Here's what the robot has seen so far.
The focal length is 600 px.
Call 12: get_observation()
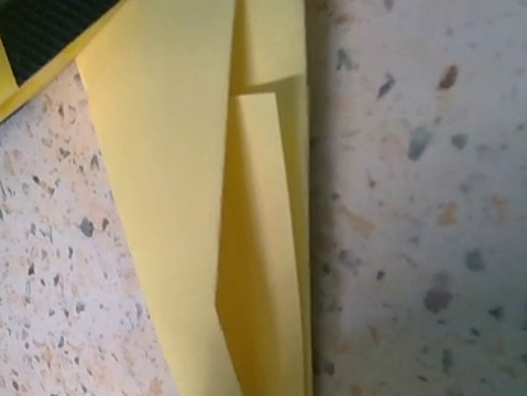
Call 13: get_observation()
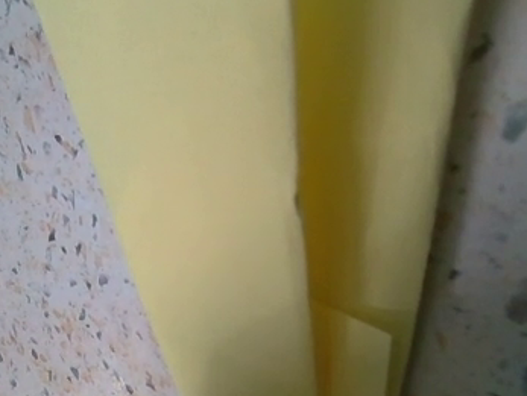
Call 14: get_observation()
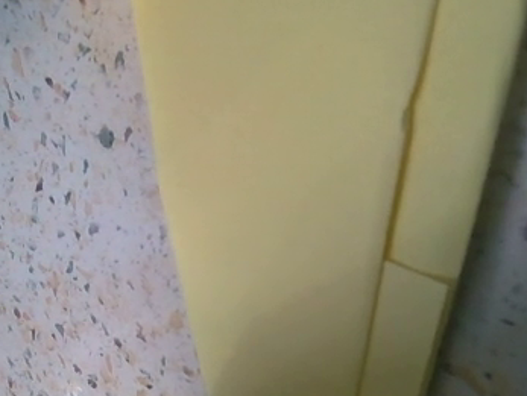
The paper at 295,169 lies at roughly 70 mm from the camera.
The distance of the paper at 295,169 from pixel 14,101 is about 65 mm.
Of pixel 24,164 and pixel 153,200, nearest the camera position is pixel 153,200.
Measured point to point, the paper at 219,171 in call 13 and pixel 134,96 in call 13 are 19 mm apart.
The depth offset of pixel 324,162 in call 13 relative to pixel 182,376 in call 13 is -22 mm.
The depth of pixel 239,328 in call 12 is 82 mm.
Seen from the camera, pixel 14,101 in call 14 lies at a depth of 109 mm.
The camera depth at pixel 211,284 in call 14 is 82 mm.
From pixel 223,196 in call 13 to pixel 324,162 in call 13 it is 16 mm.
